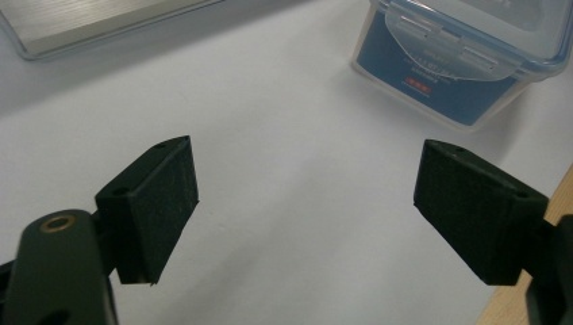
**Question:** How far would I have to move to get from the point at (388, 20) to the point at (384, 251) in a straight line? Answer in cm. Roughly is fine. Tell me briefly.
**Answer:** I get 15 cm.

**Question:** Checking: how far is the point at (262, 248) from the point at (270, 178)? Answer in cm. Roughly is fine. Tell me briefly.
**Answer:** It's about 4 cm.

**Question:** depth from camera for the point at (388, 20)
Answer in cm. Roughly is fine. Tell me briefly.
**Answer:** 20 cm.

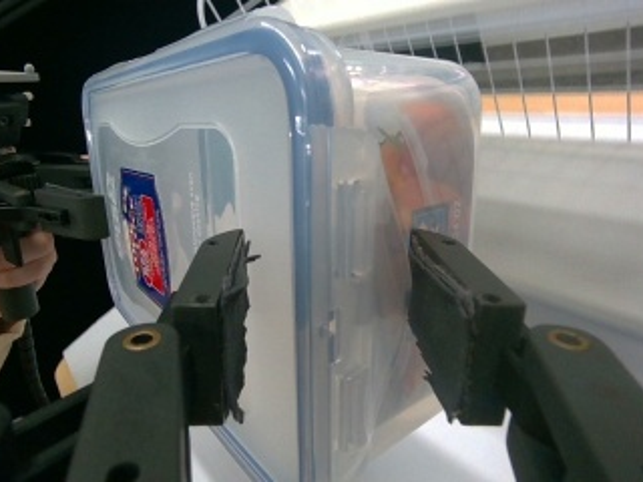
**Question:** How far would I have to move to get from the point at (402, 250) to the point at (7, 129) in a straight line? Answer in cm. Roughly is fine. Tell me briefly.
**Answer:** I get 28 cm.

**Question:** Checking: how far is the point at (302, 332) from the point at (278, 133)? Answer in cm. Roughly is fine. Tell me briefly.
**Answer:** It's about 4 cm.

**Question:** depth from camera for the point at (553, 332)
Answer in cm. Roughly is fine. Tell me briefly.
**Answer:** 7 cm.

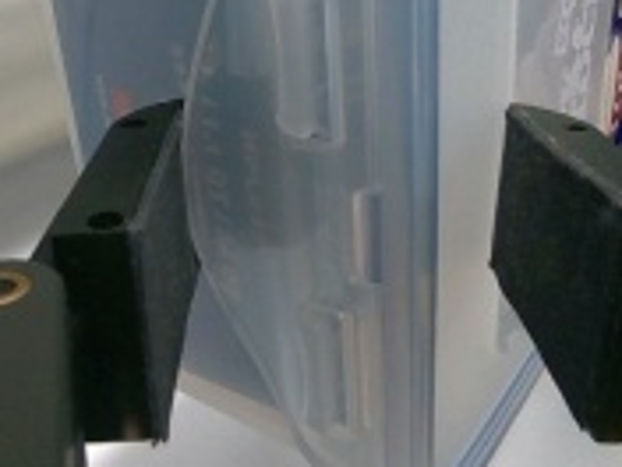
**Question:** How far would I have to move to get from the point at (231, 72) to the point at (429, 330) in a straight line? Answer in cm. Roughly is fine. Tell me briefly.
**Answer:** I get 5 cm.

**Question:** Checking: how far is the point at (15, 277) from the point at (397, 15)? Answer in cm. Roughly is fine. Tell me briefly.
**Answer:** It's about 6 cm.

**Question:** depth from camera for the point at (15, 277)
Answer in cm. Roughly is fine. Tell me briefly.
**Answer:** 8 cm.

